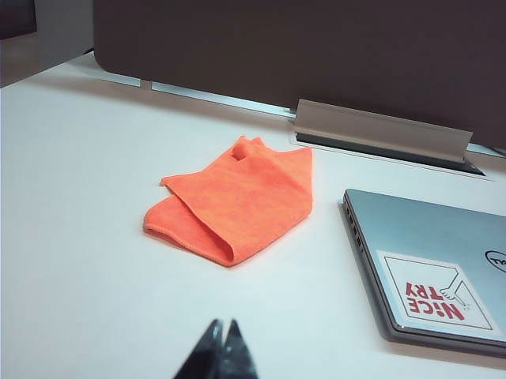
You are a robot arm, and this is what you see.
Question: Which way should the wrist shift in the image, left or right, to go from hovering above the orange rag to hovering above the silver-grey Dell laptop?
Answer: Right.

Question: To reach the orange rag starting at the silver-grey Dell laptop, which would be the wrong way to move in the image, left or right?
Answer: Right.

